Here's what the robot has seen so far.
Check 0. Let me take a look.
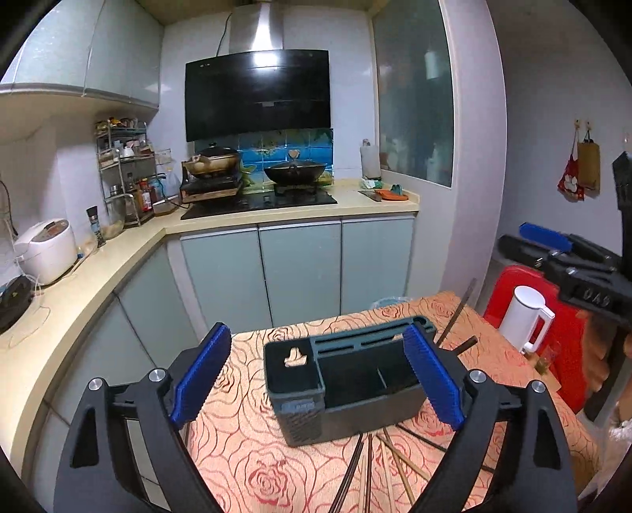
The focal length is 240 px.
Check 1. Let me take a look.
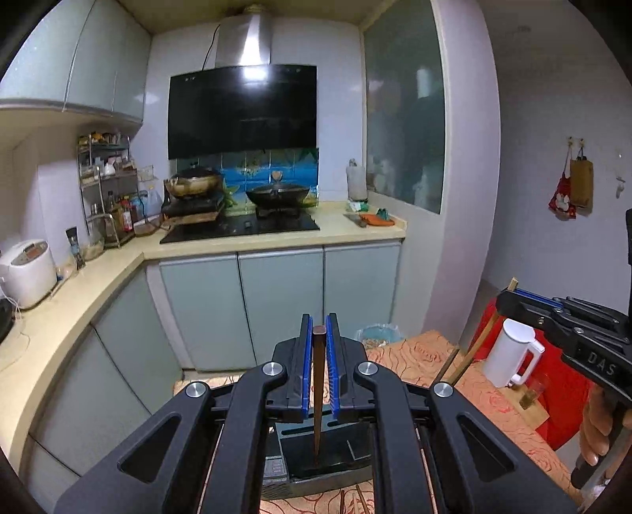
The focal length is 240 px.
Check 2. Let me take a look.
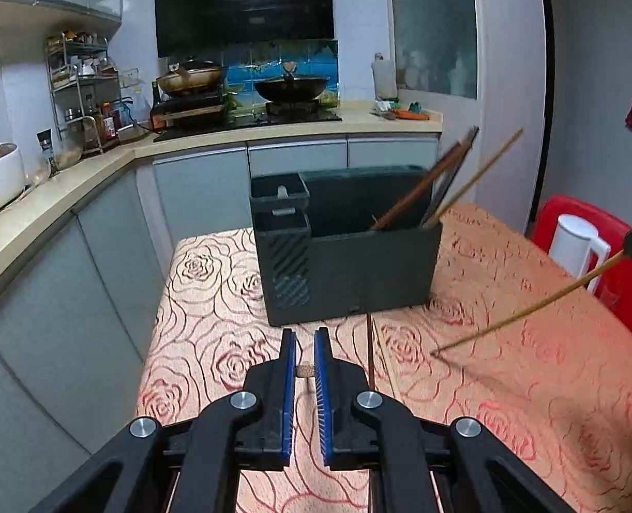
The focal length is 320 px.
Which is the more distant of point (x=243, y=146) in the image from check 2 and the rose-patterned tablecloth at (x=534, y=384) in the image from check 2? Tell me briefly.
Point (x=243, y=146) in the image from check 2 is more distant.
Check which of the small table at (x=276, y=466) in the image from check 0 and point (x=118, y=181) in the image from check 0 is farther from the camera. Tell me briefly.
Point (x=118, y=181) in the image from check 0 is the more distant one.
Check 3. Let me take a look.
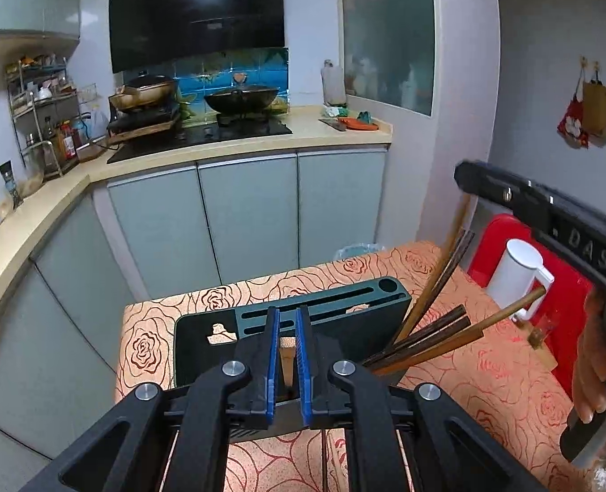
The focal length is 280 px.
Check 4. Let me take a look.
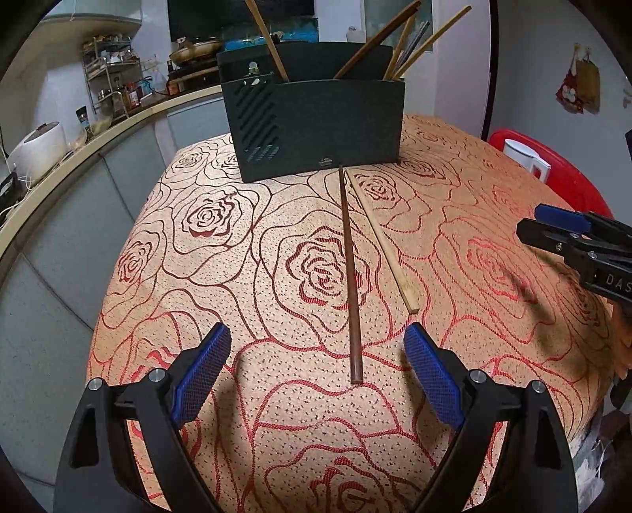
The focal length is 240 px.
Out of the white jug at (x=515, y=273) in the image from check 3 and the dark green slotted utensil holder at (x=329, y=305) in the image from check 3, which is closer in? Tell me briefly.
The dark green slotted utensil holder.
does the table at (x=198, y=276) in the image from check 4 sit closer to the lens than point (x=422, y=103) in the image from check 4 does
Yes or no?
Yes
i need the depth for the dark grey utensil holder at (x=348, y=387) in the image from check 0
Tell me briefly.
Approximately 10.9 inches.
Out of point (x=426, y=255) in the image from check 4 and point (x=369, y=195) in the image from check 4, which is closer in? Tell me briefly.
Point (x=426, y=255) in the image from check 4 is closest.
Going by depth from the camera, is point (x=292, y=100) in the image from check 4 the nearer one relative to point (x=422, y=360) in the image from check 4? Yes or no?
No
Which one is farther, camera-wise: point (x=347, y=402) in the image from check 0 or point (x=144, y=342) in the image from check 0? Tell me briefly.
It would be point (x=144, y=342) in the image from check 0.
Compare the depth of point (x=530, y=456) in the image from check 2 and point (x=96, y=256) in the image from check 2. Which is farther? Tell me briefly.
That would be point (x=96, y=256) in the image from check 2.
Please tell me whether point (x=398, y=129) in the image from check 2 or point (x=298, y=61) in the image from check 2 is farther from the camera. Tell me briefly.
Looks like point (x=298, y=61) in the image from check 2.
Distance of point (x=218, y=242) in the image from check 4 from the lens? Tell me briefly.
I'd estimate 8.0 inches.
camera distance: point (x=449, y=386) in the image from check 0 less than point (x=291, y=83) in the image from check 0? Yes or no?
Yes
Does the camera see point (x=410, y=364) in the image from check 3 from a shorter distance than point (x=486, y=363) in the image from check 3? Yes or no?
Yes
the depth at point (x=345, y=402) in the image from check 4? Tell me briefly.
I'd estimate 4.3 inches.
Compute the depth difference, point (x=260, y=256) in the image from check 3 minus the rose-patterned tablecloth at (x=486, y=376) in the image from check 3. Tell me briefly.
It's 34.7 inches farther away.
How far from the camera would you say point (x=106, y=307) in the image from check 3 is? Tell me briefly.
Looks like 32.7 inches.
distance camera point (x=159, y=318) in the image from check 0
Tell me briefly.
Somewhere near 32.5 inches.
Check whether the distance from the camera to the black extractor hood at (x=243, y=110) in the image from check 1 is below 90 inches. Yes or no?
Yes
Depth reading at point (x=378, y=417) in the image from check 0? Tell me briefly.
10.6 inches from the camera.
